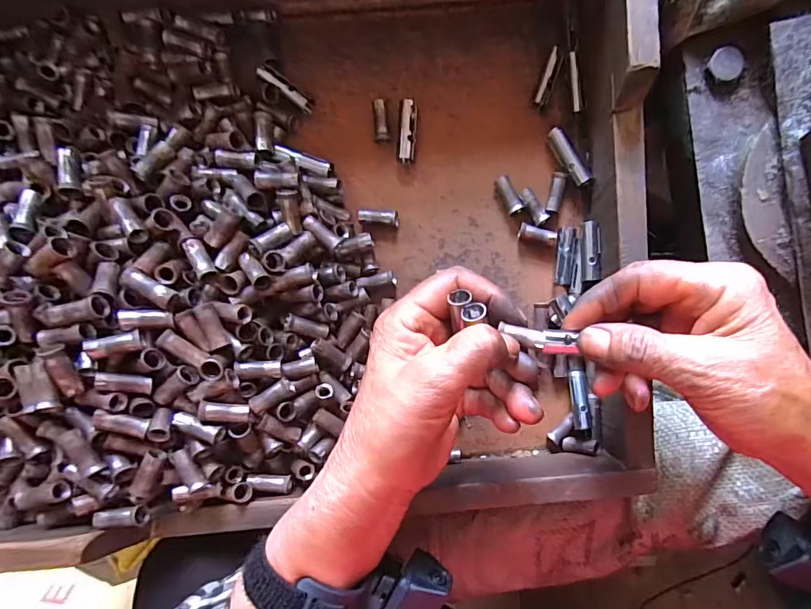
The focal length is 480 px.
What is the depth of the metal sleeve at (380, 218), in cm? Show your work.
Edges: (357, 216), (399, 220)
True size ≈ 2.8 cm
Size in the image = √((399 − 357)² + (220 − 216)²) = 42 px
Distance = focal length × true size / size in the image = 480 × 2.8 / 42 = 32.0 cm
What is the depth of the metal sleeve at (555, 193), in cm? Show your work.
Edges: (561, 172), (551, 215)
True size ≈ 2.9 cm
Size in the image = √((561 − 551)² + (215 − 172)²) = 44 px
Distance = focal length × true size / size in the image = 480 × 2.9 / 44 = 31.6 cm
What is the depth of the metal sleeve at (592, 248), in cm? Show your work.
Edges: (591, 219), (592, 284)
True size ≈ 4.1 cm
Size in the image = √((592 − 591)² + (284 − 219)²) = 65 px
Distance = focal length × true size / size in the image = 480 × 4.1 / 65 = 30.3 cm
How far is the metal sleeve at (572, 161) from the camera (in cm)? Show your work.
Edges: (550, 129), (588, 186)
True size ≈ 4.4 cm
Size in the image = √((588 − 550)² + (186 − 129)²) = 69 px
Distance = focal length × true size / size in the image = 480 × 4.4 / 69 = 30.6 cm
